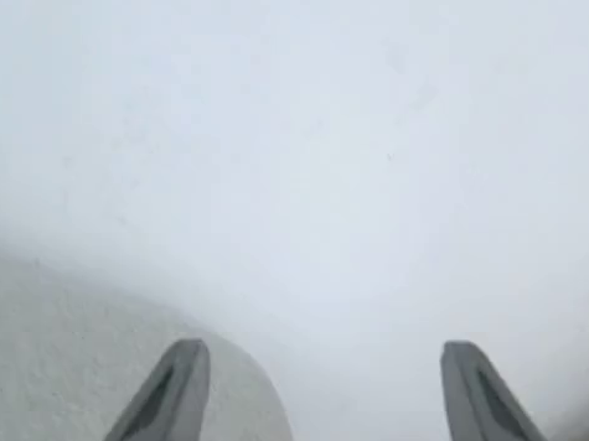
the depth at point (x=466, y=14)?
Looks like 39.2cm.

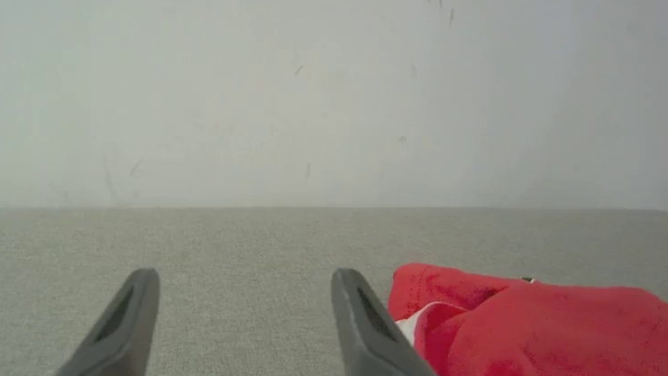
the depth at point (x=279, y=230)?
Looks like 41.0cm.

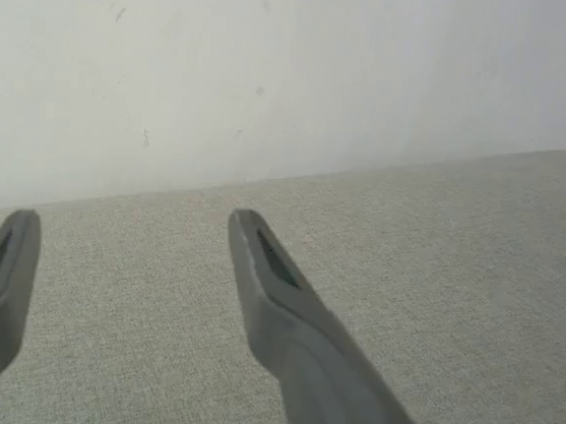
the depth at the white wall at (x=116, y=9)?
Looks like 41.3cm.

